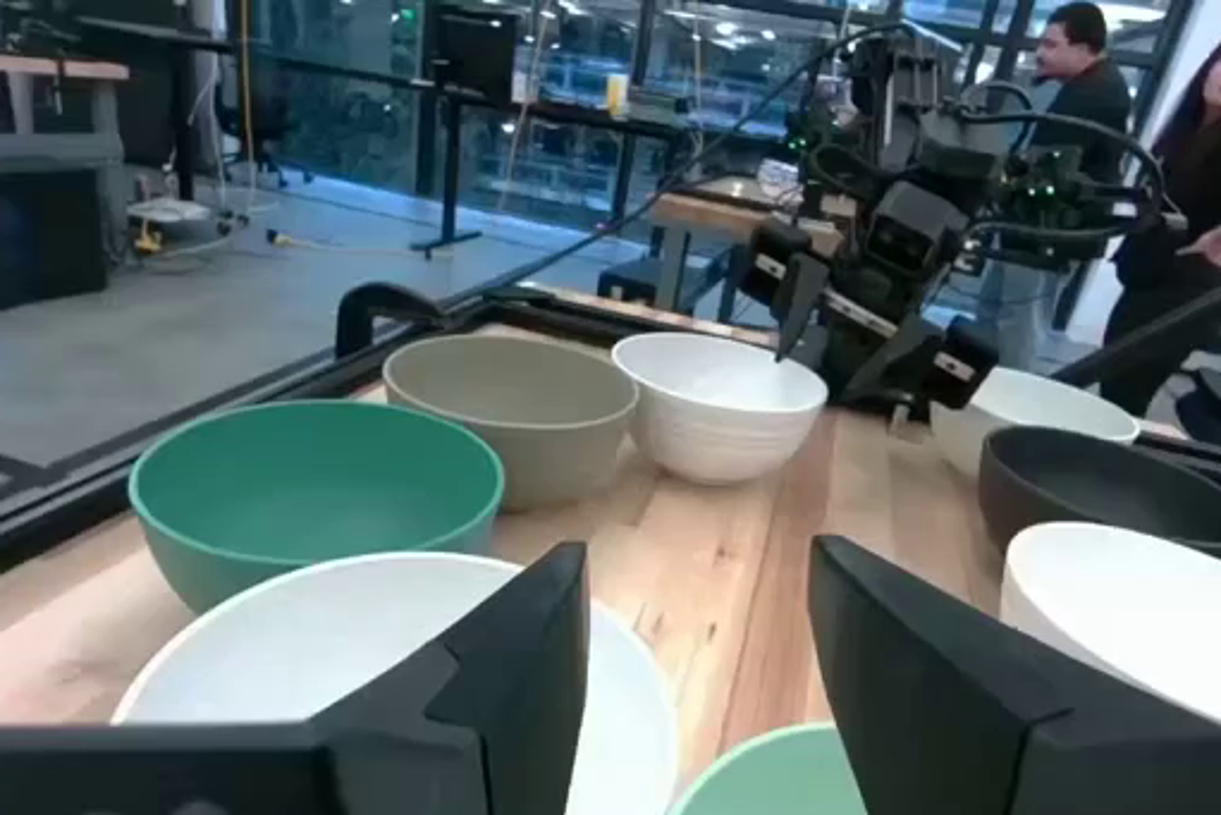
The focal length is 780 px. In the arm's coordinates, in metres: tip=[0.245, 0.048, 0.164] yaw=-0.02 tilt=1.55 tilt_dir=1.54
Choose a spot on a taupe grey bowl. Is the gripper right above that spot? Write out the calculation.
Taupe grey bowl: at (538, 395)
Where the gripper would land: below the picture
Gap right in the picture ≈ -0.049 m
Gap up in the picture ≈ 0.401 m
Picture right, in the arm's axes = (cos(yaw), sin(yaw)) = (cos(-0.02), sin(-0.02)) = (1.000, -0.020)
Picture up, in the arm's axes = (-sin(yaw), cos(yaw)) = (0.020, 1.000)
Move = gap right * picture right + gap up * picture up = -0.049 * (1.000, -0.020) + 0.401 * (0.020, 1.000) = (-0.041, 0.402) m
Goal = tip + move = (0.245, 0.048) + (-0.041, 0.402) = (0.204, 0.450) m
Length of the move = sqrt((-0.041)^2 + 0.402^2) = 0.404 m
Lined up (within 0.02 m)? 0.404 >= 0.02, so no
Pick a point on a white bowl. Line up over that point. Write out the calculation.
White bowl: at (307, 634)
Where the gripper would land: below the picture
Gap right in the picture ≈ -0.098 m
Gap up in the picture ≈ 0.122 m
Picture right, in the arm's axes = (cos(yaw), sin(yaw)) = (cos(-0.02), sin(-0.02)) = (1.000, -0.020)
Picture up, in the arm's axes = (-sin(yaw), cos(yaw)) = (0.020, 1.000)
Move = gap right * picture right + gap up * picture up = -0.098 * (1.000, -0.020) + 0.122 * (0.020, 1.000) = (-0.096, 0.124) m
Goal = tip + move = (0.245, 0.048) + (-0.096, 0.124) = (0.149, 0.172) m
Length of the move = sqrt((-0.096)^2 + 0.124^2) = 0.157 m
Lined up before moving (within 0.02 m)? 0.157 >= 0.02, so no
